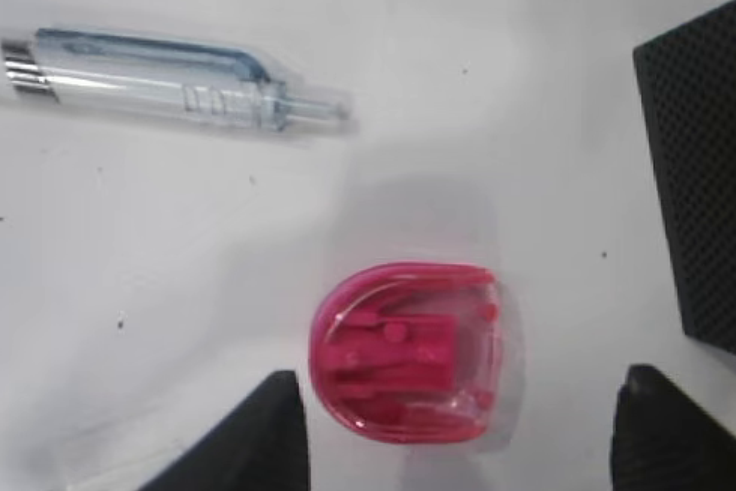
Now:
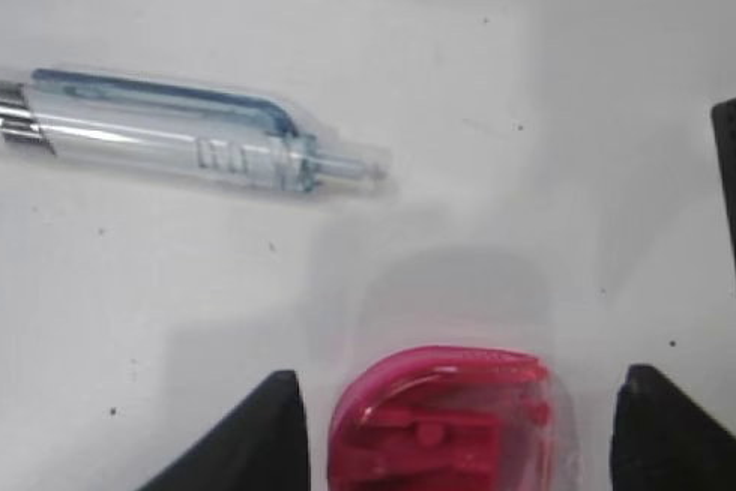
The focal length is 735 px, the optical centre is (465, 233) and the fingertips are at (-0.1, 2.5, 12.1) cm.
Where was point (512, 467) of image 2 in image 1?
[466, 359]
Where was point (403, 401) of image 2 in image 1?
[370, 306]
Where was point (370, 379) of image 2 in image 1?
[342, 289]
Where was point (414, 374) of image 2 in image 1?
[380, 282]
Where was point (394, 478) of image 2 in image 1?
[365, 369]
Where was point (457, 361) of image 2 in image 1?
[416, 271]
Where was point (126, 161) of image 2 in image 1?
[121, 106]
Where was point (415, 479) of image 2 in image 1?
[383, 370]
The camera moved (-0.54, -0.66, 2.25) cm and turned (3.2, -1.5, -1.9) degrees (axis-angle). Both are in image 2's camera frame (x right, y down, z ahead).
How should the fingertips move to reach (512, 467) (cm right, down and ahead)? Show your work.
Match in image 1: (466, 359)
Lens distortion: small
With the camera's turn undone = (466, 359) rotated by (-3.2, 1.5, 1.9) degrees = (480, 402)
Shift in y = 402 - 467 = -65 px
Pixels from centre = 402 - 233 = 169 px
Depth = (focal length × move down - pixels from centre × move ahead) / shift = (735 × (-0.66) - 169 × 2.25) / (-65) = (-485.1 - 380.25) / (-65) = -865.35 / (-65) = 13.3 cm
Right of the camera = (x - centre x) × depth / focal length = (512 - 465) × 13.3 / 735 = 0.9 cm
Down from the camera = (y - centre y) × depth / focal length = (467 - 233) × 13.3 / 735 = 4.2 cm
Offset = (right, down, depth) - fingertips = (0.9, 4.2, 13.3) - (-0.1, 2.5, 12.1) = (1.0, 1.7, 1.2) cm
Would the fingertips close on that exact spot? no
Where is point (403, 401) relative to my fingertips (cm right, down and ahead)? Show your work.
Match in image 1: (370, 306)
Lens distortion: small
With the camera's turn undone = (370, 306) rotated by (-3.2, 1.5, 1.9) degrees = (386, 345)
Shift in y = 345 - 401 = -56 px
Pixels from centre = 345 - 233 = 112 px
Depth = (focal length × move down - pixels from centre × move ahead) / shift = (735 × (-0.66) - 112 × 2.25) / (-56) = (-485.1 - 252) / (-56) = -737.1 / (-56) = 13.2 cm
Right of the camera = (x - centre x) × depth / focal length = (403 - 465) × 13.2 / 735 = -1.1 cm
Down from the camera = (y - centre y) × depth / focal length = (401 - 233) × 13.2 / 735 = 3.0 cm
Offset = (right, down, depth) - fingertips = (-1.1, 3.0, 13.2) - (-0.1, 2.5, 12.1) = (-1.0, 0.5, 1.1) cm
Would the fingertips close on that exact spot? maybe
